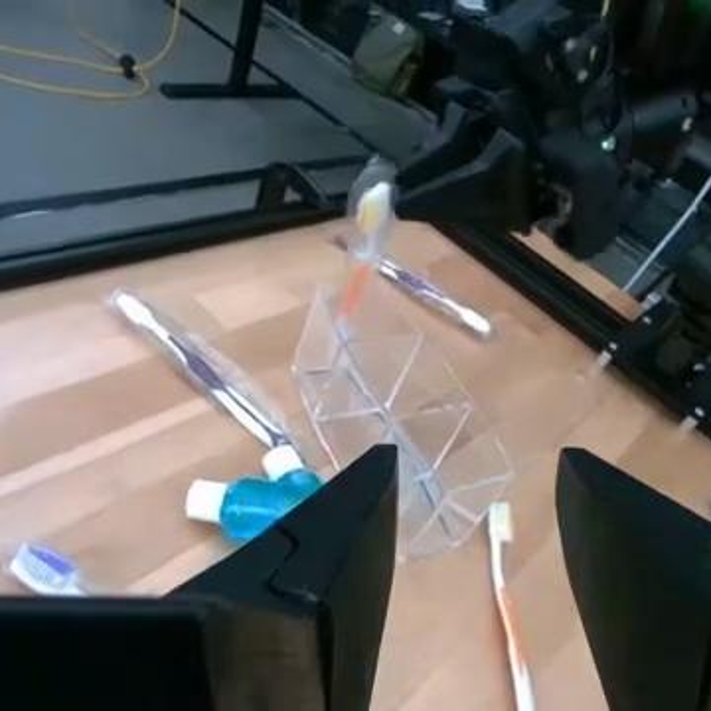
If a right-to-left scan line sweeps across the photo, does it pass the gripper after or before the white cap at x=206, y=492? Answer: before
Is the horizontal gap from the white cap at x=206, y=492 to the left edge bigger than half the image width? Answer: no
